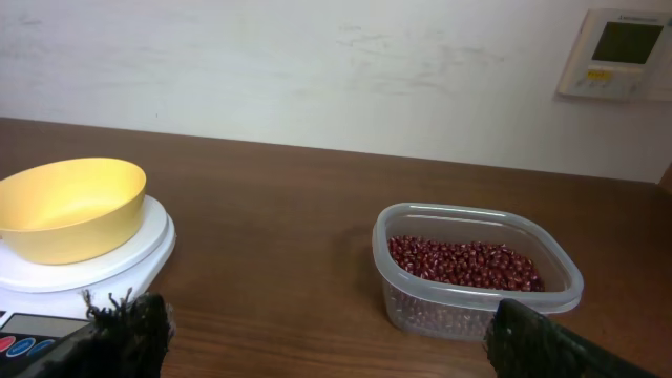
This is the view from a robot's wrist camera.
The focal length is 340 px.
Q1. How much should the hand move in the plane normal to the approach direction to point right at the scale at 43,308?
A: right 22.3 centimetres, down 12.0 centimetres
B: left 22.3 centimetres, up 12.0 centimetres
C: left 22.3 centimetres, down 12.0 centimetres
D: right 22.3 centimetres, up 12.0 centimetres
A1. C

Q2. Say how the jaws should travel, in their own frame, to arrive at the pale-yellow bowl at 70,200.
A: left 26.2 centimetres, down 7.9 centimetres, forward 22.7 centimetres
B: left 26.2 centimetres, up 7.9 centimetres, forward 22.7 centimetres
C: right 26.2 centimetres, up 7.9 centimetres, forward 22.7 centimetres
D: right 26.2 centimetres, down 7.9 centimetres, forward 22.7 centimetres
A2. A

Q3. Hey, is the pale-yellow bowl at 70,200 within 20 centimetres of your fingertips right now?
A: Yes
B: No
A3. B

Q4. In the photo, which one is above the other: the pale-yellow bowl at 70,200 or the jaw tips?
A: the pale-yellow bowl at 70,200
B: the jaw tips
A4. A

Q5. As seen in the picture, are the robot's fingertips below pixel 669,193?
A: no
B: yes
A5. B

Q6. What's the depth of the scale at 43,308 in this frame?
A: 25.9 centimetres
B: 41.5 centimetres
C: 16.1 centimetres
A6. A

